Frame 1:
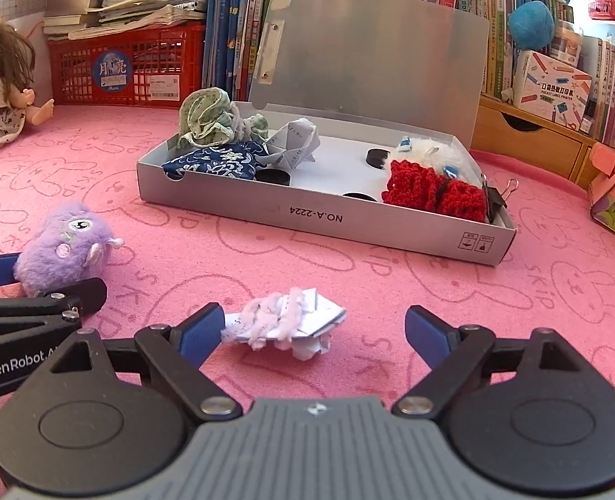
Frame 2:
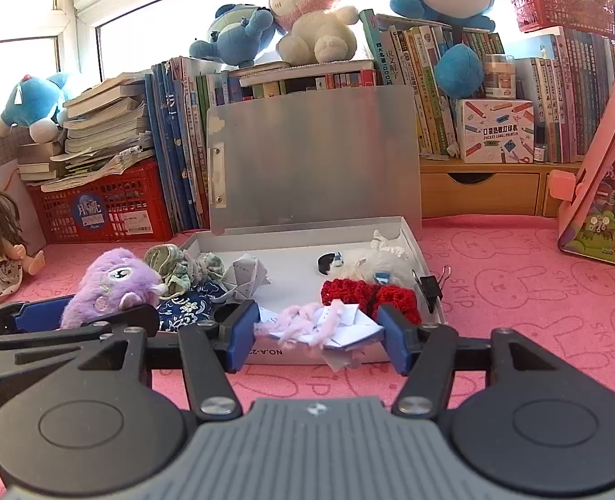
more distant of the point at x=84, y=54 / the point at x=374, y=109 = point at x=84, y=54
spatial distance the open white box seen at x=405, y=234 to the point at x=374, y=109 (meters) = 0.181
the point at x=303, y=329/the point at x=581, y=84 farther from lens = point at x=581, y=84
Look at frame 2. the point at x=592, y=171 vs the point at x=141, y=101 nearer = point at x=592, y=171
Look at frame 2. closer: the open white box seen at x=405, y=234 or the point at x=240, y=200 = open white box seen at x=405, y=234
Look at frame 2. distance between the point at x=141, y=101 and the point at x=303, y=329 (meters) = 0.526
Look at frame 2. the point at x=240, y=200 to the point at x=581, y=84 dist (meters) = 0.606
